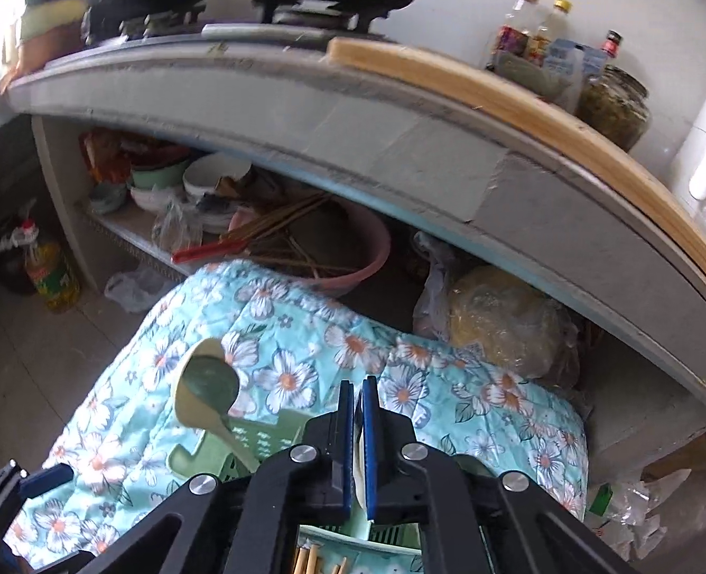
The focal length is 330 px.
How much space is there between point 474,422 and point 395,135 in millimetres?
306

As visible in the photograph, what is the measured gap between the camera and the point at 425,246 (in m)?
0.501

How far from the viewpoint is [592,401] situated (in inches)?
17.06

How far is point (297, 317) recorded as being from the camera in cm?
36.6

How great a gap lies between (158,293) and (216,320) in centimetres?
67.2

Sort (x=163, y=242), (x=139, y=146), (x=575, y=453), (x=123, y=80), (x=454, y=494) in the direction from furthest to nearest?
(x=139, y=146) > (x=163, y=242) > (x=575, y=453) > (x=123, y=80) > (x=454, y=494)

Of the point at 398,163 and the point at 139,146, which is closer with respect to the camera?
the point at 398,163

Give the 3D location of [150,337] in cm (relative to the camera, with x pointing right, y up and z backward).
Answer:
(-23.9, -5.5, -32.7)

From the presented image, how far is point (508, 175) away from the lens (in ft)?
0.548

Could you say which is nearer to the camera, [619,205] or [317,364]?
[619,205]

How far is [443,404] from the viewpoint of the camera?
1.106 feet

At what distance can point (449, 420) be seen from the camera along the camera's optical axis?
325 millimetres

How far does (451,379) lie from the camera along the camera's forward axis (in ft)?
1.187

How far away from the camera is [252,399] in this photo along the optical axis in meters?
0.296

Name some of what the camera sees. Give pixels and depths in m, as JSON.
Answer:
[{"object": "concrete counter", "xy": [412, 136], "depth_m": 0.178}]

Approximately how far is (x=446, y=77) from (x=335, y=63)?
70 mm

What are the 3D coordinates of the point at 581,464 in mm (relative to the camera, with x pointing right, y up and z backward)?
(307, -230, -305)

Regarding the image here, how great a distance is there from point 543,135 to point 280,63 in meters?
0.170
